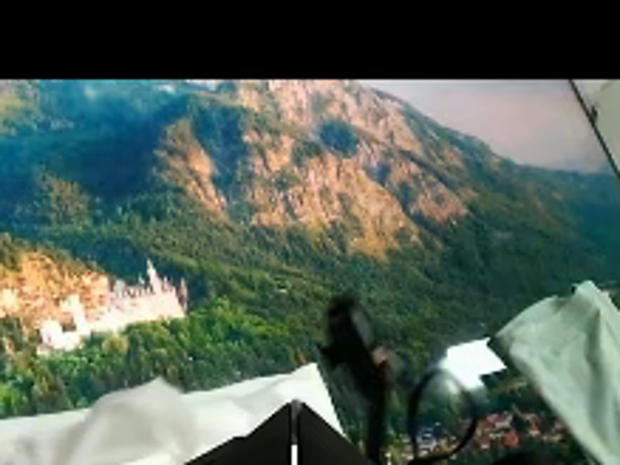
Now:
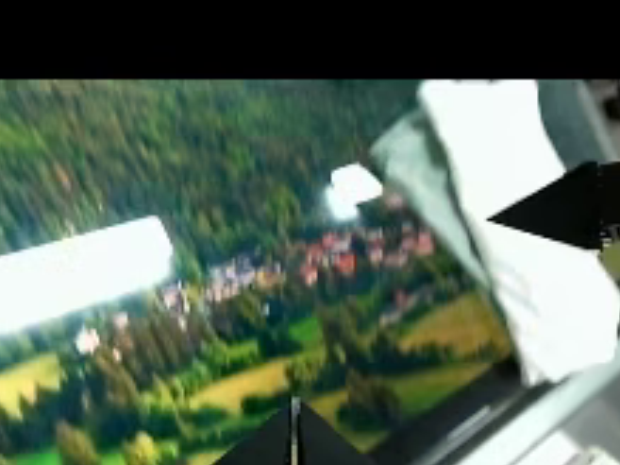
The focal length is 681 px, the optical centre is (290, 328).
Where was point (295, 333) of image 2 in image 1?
out of view
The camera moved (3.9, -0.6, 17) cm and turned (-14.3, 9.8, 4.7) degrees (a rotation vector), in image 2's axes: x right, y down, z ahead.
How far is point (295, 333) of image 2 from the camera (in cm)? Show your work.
Match in image 1: out of view, so can't triangulate
Depth by eye ≈ 56.8 cm
